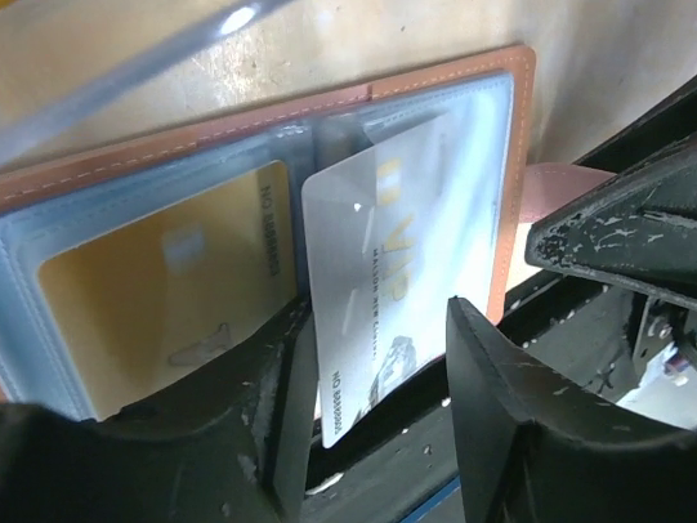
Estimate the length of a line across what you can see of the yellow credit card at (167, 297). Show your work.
Physical size ≈ 5.4 cm
Edge pixels: (64, 343), (293, 242)
Size in pixels = √((293 - 64)² + (343 - 242)²) = 250 px
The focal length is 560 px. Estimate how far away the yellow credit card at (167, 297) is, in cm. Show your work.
Distance from the camera = focal length · physical size / size in pixels = 560 · 5.4 / 250 = 12.1 cm
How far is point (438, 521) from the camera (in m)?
0.27
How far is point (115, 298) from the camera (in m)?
0.12
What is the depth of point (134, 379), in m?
0.13
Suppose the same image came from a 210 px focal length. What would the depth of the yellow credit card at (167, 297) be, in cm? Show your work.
Distance from the camera = focal length · physical size / size in pixels = 210 · 5.4 / 250 = 4.5 cm
